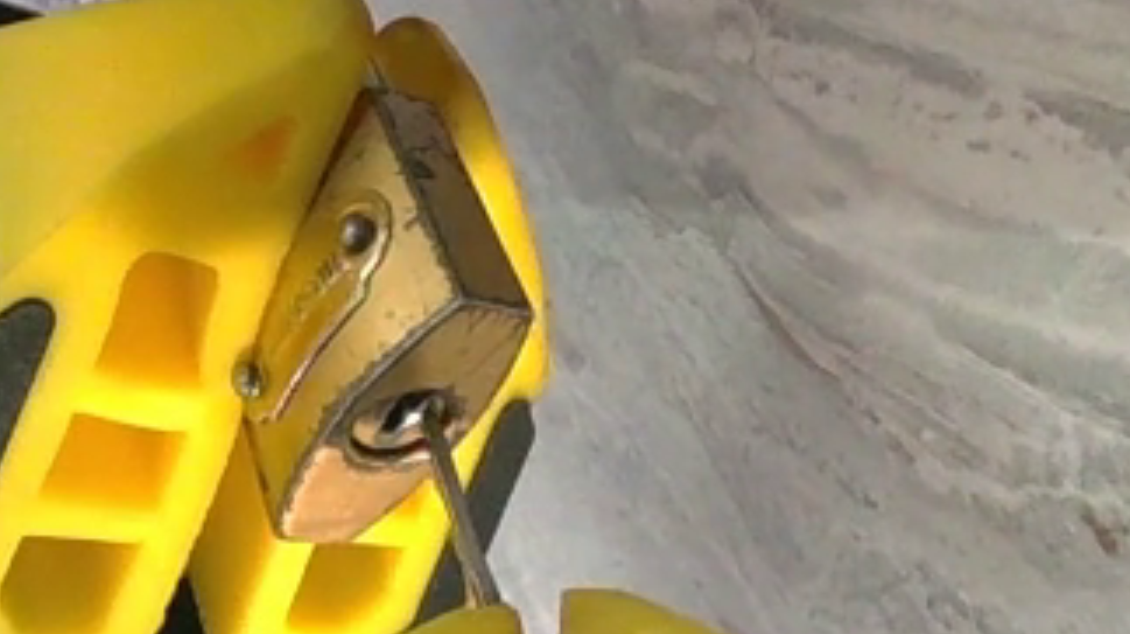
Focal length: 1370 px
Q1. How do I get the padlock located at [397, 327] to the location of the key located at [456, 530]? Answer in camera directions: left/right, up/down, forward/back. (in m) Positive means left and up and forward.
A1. (-0.004, -0.017, 0.007)

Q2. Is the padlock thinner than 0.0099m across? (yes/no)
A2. no

